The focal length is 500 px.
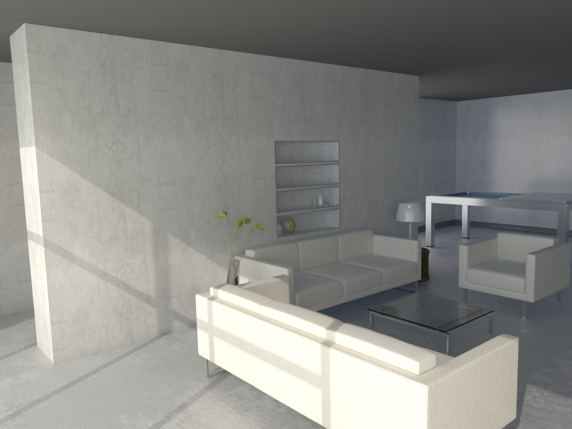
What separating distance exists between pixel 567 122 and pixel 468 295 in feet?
16.0

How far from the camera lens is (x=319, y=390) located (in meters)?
2.52

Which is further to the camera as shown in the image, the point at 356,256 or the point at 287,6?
the point at 356,256

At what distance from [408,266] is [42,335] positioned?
137 inches

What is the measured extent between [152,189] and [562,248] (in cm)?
387

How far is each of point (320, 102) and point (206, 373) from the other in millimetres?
3124

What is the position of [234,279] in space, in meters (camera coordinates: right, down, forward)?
(-0.43, 0.55, 4.21)

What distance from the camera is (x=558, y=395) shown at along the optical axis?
310 centimetres

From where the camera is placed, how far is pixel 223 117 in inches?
180

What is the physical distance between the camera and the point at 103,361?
12.4 ft

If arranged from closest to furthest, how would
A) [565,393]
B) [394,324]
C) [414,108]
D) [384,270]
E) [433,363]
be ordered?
[433,363]
[565,393]
[394,324]
[384,270]
[414,108]

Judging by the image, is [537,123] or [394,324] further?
[537,123]

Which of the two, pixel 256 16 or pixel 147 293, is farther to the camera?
pixel 147 293

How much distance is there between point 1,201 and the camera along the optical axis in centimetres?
491

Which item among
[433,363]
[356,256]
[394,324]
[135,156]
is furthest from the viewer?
[356,256]

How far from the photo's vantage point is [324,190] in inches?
227

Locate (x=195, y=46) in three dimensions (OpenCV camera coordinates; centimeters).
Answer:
(-79, -147, 434)

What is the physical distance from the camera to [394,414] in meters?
2.15

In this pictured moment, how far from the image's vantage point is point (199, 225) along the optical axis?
450cm

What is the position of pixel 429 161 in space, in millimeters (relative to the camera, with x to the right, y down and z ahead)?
(2759, -1012, 9501)

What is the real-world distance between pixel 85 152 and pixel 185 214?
3.29ft

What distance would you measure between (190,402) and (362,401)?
51.4 inches

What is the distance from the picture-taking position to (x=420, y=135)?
9.25m
